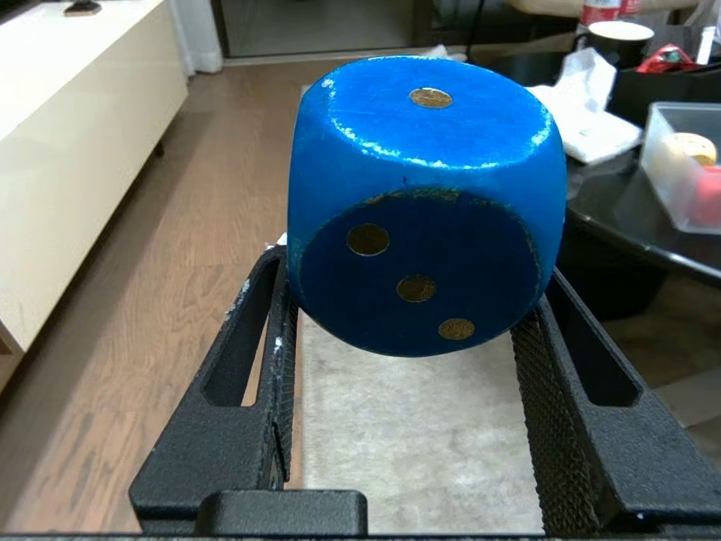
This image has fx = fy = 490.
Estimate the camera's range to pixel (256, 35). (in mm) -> It's 2433 mm away.
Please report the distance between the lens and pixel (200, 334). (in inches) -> 39.0 in, roughly.
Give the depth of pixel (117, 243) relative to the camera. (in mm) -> Approximately 1221 mm.
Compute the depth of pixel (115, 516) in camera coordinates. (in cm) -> Around 72.4 cm.
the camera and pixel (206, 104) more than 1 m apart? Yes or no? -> Yes.
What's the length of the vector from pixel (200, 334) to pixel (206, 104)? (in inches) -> Close to 47.5 in.
